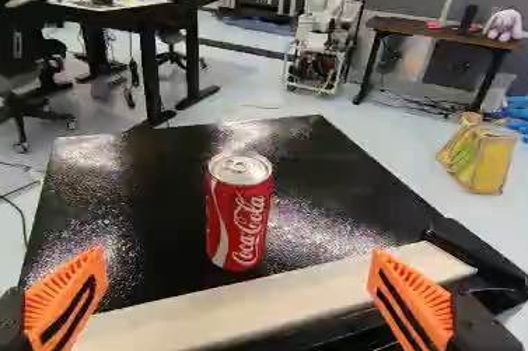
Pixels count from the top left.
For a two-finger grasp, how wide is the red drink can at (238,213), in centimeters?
Close to 5.5 cm.
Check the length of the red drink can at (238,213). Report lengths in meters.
Best guess, 0.112 m.
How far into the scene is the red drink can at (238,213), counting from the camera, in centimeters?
I'd estimate 28.0 cm.
